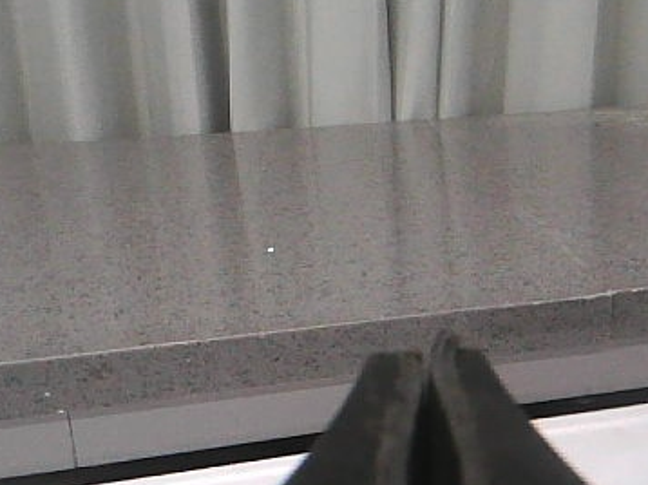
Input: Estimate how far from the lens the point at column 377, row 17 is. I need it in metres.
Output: 1.13 m.
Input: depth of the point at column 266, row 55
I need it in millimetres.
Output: 1150 mm.
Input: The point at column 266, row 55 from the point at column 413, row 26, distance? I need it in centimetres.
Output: 19 cm.
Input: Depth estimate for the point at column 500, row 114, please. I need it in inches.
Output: 47 in.
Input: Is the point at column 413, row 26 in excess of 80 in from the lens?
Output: No.
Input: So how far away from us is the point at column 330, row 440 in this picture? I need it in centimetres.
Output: 10 cm.
